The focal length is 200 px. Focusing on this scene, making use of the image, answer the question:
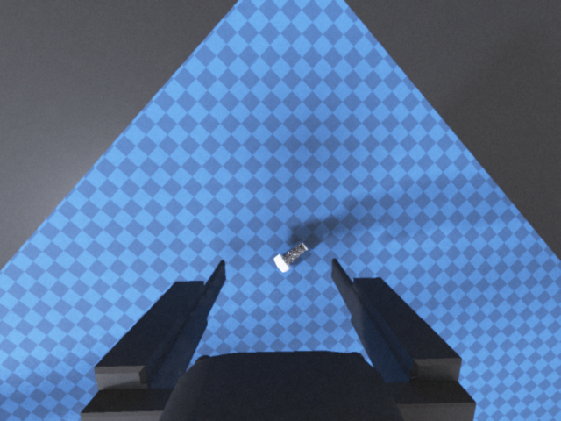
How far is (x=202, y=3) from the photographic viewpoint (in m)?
0.714

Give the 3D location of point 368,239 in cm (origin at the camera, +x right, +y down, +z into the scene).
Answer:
(7.3, 2.4, 16.3)

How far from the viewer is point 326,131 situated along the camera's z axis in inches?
5.93

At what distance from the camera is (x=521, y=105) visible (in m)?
0.831

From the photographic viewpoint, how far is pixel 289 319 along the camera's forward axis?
0.551 ft

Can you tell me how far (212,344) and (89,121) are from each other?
0.980 metres

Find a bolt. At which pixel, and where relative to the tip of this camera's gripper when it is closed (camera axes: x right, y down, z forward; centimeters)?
(289,257), offset (0.8, -0.2, 2.3)

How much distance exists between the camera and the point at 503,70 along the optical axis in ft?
2.653

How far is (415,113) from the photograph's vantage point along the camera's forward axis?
15.3cm

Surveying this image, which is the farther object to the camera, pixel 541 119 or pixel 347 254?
pixel 541 119

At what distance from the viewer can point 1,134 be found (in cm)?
72.8

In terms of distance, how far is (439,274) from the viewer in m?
0.171

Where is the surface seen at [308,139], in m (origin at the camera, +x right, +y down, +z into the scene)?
(0.022, -0.054, 0.151)

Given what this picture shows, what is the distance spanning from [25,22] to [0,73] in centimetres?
20.1

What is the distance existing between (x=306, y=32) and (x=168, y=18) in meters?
0.910

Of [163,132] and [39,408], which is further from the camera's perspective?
[39,408]

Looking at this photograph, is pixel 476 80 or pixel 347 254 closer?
pixel 347 254

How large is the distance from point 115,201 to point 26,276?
0.297ft
